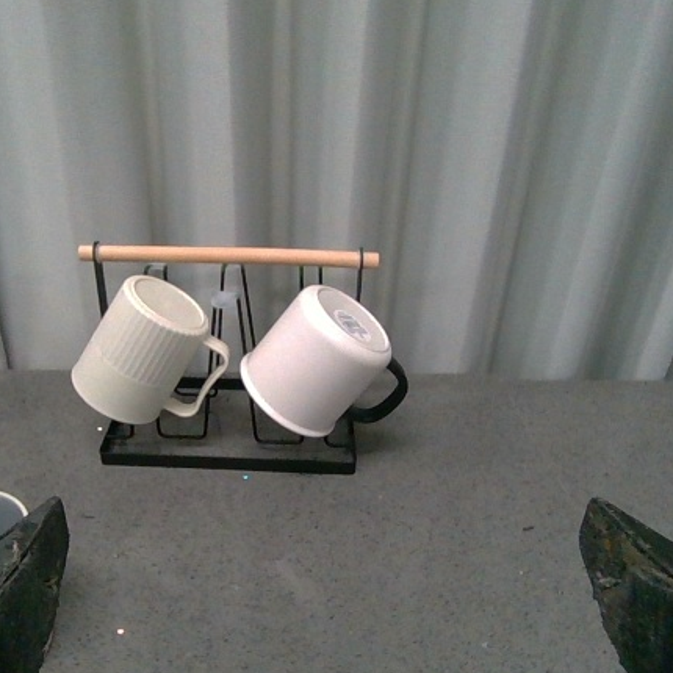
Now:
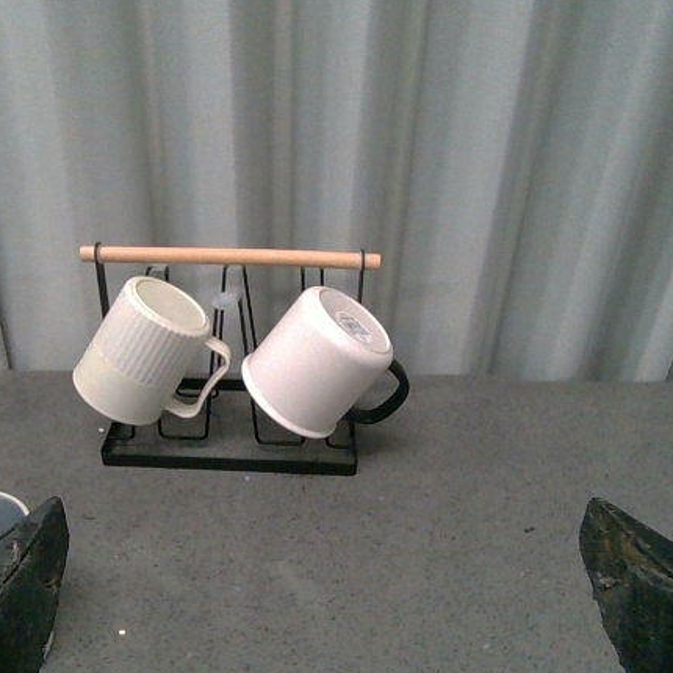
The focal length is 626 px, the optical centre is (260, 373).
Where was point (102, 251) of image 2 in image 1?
[101, 250]
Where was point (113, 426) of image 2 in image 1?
[112, 425]
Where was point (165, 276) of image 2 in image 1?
[163, 275]
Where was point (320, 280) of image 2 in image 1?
[318, 279]
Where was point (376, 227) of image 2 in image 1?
[375, 225]
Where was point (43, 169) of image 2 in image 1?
[41, 168]
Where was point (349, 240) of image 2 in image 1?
[348, 238]
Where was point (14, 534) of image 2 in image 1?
on the gripper
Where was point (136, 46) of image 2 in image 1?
[135, 44]
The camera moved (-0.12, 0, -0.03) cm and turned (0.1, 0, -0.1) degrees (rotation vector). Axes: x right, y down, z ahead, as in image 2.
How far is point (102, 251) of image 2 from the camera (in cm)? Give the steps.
In image 1: (101, 250)
Lens distortion: small
Corrected for the turn = (101, 250) rotated by (-0.1, 0, 0.1) degrees = (101, 251)
Parallax in x = 101 - 102 = -1 px, too small to triangulate
Depth ~ 51.8 cm
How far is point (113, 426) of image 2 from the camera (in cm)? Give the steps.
In image 1: (112, 425)
Lens distortion: small
Corrected for the turn = (112, 425) rotated by (-0.1, 0, 0.1) degrees = (112, 426)
Parallax in x = 112 - 113 = -1 px, too small to triangulate
Depth ~ 55.6 cm
